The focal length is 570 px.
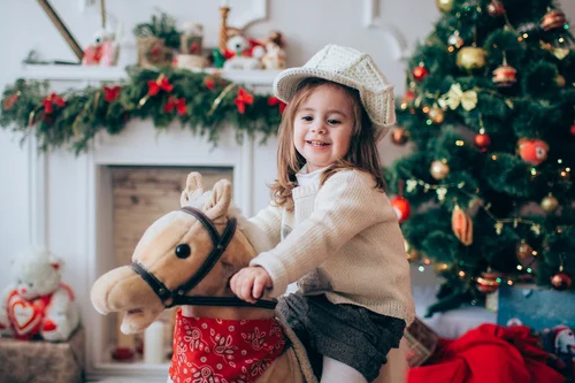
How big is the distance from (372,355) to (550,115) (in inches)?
60.4

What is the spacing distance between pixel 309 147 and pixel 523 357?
59.7 inches

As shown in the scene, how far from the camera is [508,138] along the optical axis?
7.90ft

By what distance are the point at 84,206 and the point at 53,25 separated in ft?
3.14

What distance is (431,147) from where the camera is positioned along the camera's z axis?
243 centimetres

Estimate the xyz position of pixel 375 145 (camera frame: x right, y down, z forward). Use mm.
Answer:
(202, -106, 1317)

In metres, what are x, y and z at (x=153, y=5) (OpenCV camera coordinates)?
(-0.68, -0.94, 2.87)

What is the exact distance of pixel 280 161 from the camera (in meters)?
1.37

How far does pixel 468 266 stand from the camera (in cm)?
238

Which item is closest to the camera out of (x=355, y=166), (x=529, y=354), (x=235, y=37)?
(x=355, y=166)

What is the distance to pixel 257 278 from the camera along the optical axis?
93 cm

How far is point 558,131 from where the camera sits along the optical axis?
2404 mm

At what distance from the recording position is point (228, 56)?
8.86 ft

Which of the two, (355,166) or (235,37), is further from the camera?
(235,37)

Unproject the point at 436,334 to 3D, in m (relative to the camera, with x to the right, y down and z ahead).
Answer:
(0.63, 0.61, 2.45)

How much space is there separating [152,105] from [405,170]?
3.78 ft

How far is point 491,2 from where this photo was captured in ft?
7.78

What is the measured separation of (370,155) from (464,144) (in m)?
1.19

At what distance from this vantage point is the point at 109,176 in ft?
9.46

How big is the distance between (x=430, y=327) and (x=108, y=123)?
1713mm

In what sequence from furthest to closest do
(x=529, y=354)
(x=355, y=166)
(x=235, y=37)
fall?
1. (x=235, y=37)
2. (x=529, y=354)
3. (x=355, y=166)

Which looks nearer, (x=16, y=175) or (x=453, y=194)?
(x=453, y=194)

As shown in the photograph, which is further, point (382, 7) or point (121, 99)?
point (382, 7)
